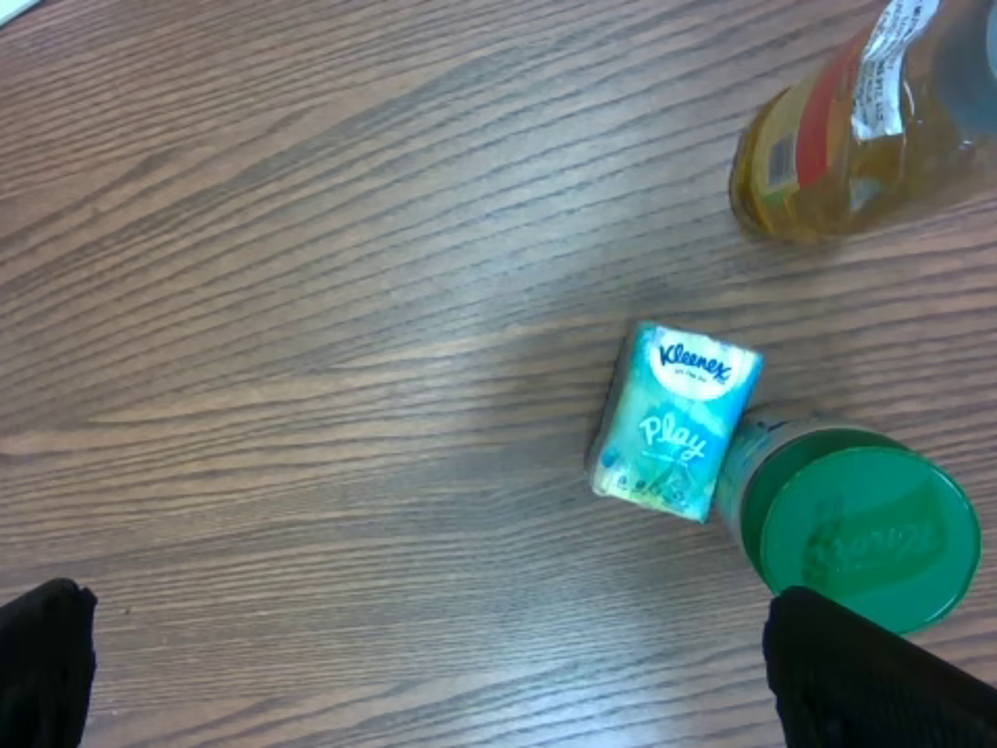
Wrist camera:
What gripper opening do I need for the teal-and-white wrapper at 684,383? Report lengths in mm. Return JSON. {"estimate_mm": 49}
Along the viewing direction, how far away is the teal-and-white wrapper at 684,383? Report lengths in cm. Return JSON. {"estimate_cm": 26.6}
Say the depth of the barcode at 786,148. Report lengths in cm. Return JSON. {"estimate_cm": 22.0}
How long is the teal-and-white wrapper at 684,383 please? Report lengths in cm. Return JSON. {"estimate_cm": 7.4}
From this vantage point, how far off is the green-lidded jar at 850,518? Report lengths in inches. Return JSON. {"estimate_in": 8.4}
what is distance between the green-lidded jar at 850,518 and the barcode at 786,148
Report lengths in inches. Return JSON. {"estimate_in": 4.8}
